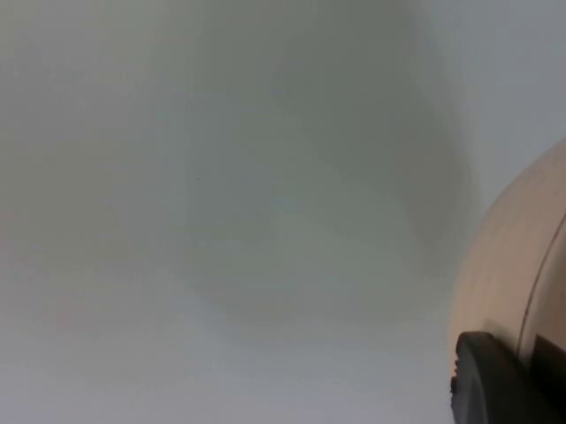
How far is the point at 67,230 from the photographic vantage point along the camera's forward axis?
216mm

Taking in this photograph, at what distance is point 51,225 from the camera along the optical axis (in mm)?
214

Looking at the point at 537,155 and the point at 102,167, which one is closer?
the point at 102,167

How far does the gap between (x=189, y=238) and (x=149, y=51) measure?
79 mm

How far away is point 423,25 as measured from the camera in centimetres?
26.0

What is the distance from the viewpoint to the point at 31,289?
0.213m

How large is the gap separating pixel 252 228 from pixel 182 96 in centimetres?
6.3

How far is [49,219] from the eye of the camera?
214 millimetres

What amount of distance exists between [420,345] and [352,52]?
5.60 inches

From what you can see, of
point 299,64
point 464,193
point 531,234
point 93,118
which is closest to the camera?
point 531,234

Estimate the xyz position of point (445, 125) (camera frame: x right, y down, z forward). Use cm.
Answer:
(7.7, -4.7, 26.4)

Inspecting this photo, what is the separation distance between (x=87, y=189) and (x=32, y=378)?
0.077 metres

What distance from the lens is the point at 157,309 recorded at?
227 mm

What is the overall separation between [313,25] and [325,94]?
0.031m

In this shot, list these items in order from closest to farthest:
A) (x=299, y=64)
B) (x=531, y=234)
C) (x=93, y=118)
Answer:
(x=531, y=234) < (x=93, y=118) < (x=299, y=64)

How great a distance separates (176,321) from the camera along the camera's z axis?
22.9 centimetres

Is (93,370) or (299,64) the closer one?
(93,370)

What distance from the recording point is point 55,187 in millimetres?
214

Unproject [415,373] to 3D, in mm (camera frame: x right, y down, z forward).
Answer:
(62, 73, 262)

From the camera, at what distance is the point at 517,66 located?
275mm

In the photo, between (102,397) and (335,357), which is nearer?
(102,397)

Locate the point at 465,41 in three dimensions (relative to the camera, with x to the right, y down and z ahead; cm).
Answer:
(8.7, -8.8, 26.6)

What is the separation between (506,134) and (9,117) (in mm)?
226
